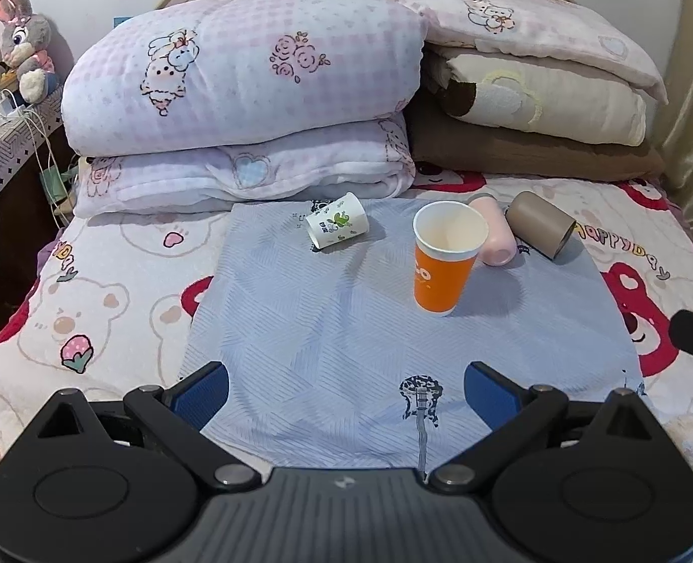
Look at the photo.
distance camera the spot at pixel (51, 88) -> I'd estimate 86.2 centimetres.
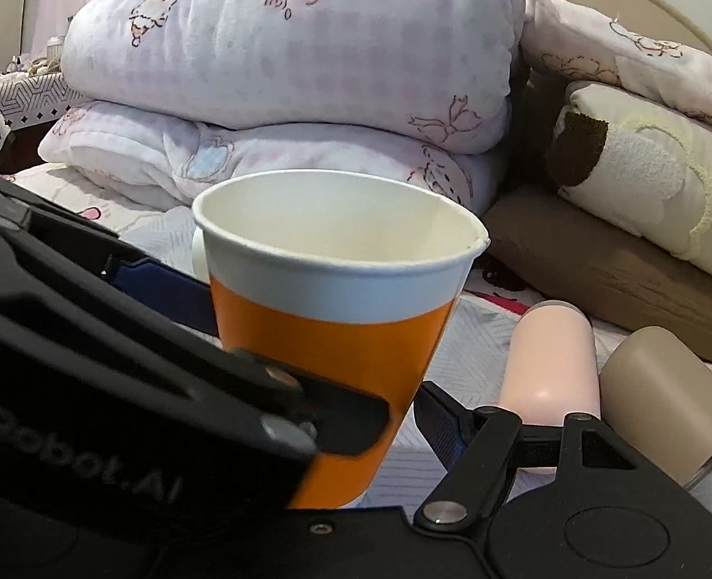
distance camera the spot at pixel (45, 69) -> I'd estimate 109.1 centimetres.
